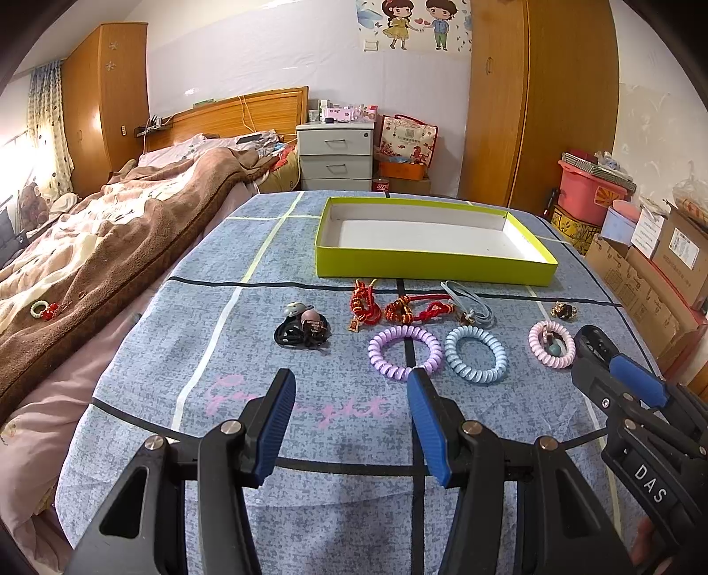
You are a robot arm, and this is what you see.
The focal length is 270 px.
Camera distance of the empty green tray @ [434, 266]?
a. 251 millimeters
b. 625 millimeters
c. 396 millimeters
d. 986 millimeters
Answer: a. 251 millimeters
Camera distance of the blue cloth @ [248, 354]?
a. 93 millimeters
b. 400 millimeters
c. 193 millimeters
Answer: c. 193 millimeters
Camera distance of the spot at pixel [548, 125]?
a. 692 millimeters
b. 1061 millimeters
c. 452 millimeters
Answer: a. 692 millimeters
